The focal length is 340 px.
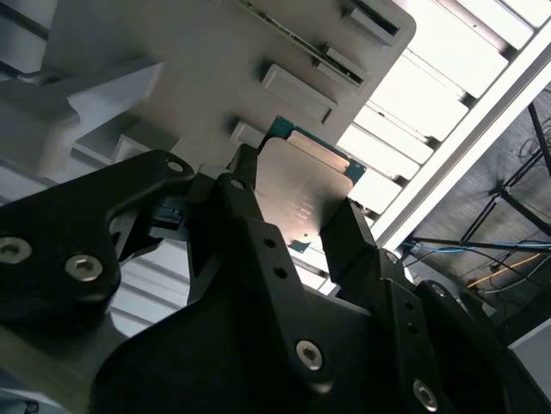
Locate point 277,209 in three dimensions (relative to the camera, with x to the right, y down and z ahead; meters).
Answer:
(0.001, 0.002, 0.147)

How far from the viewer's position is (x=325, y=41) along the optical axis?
0.773 feet

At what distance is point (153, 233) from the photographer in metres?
0.103

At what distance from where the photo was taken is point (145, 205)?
0.092m

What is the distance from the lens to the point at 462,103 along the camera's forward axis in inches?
10.35

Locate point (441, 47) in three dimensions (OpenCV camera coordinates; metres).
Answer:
(0.120, -0.113, 0.243)

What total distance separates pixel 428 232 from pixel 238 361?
137.0 centimetres

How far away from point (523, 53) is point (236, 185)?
10.06 inches

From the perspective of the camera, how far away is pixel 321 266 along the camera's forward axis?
1.113 feet

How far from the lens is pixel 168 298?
0.361 m

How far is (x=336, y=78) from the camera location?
0.228 m

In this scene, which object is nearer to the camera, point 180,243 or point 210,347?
point 210,347

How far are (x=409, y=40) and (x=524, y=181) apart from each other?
1252 mm

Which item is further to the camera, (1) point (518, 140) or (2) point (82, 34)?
(1) point (518, 140)

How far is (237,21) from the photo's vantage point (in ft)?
0.756

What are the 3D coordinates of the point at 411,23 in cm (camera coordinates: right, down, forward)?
(9.1, -12.0, 22.4)

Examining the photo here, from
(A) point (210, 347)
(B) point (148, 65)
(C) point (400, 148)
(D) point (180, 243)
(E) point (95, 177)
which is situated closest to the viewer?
(A) point (210, 347)

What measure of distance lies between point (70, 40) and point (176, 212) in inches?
8.32

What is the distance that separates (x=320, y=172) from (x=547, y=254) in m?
1.604

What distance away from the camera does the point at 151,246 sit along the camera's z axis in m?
0.103

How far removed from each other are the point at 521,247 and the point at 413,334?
1.237 meters

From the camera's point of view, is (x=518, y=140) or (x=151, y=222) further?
(x=518, y=140)

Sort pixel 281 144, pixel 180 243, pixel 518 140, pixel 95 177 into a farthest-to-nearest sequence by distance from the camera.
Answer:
pixel 518 140 → pixel 180 243 → pixel 281 144 → pixel 95 177
